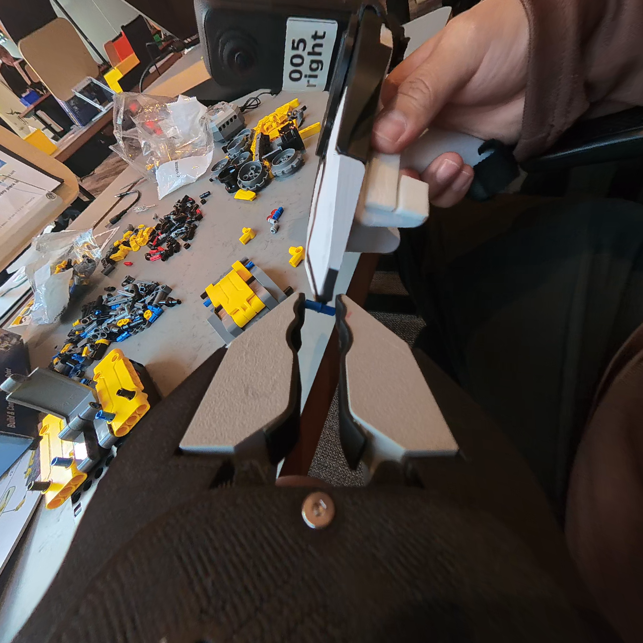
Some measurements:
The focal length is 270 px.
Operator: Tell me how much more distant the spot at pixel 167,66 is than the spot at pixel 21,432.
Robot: 1.488 metres.
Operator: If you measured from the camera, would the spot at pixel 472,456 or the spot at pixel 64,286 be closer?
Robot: The spot at pixel 472,456.
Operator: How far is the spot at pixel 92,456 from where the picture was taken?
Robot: 0.157 metres.
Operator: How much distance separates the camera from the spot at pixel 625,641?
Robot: 0.104 metres.
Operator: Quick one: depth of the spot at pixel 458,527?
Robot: 0.047 metres.
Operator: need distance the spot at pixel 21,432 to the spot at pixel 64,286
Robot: 0.174 metres.
